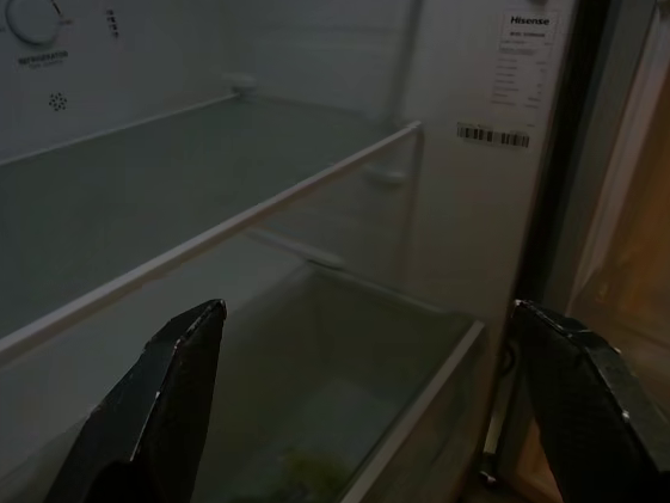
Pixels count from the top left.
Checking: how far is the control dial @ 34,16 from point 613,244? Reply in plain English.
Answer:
~56.0 centimetres
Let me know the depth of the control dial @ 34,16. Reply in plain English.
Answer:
Looks like 42.1 centimetres.
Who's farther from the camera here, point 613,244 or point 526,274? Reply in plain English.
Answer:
That's point 526,274.
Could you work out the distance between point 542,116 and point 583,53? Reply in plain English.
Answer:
Approximately 5.9 centimetres.
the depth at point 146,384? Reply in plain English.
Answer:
That's 7.4 centimetres.
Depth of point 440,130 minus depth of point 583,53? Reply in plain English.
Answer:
by 8.2 centimetres
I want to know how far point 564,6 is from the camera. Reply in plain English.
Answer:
Around 39.2 centimetres.
